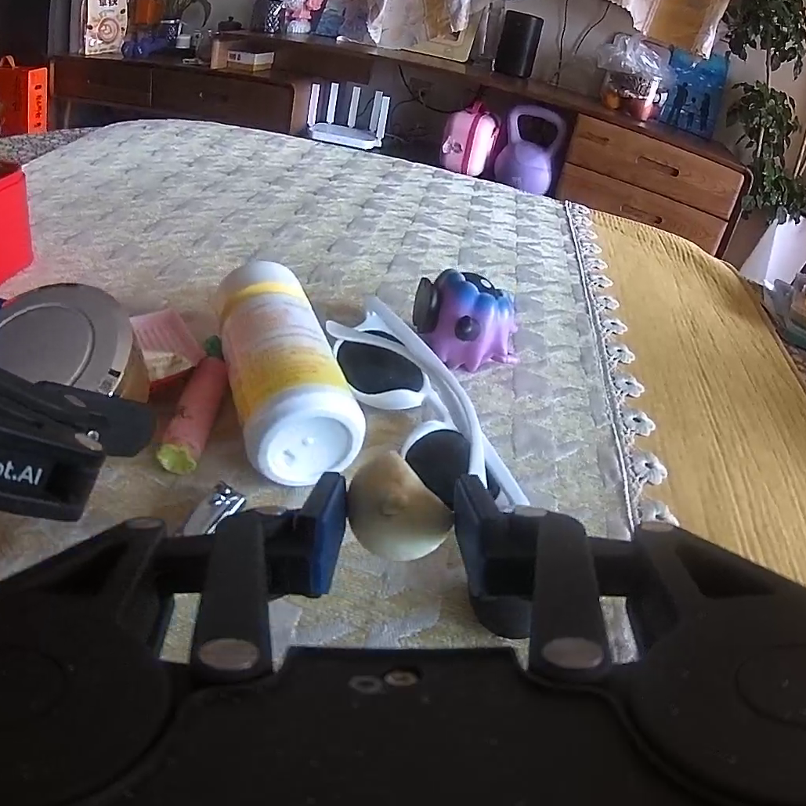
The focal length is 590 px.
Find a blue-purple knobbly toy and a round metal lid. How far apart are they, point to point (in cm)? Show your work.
Blue-purple knobbly toy: pixel (464, 319), depth ≈ 27.1 cm
Round metal lid: pixel (69, 334), depth ≈ 17.1 cm
Offset across the image ≈ 14.0 cm
Depth offset = 27.1 - 17.1 = 10.0 cm
Total distance = √(offset across the image² + depth offset²) = √(14.0² + 10.0²) = 17.2 cm
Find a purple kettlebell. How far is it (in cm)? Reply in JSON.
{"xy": [525, 168], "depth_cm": 154.7}
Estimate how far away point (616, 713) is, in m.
0.047
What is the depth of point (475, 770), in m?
0.041
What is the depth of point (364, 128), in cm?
180.5
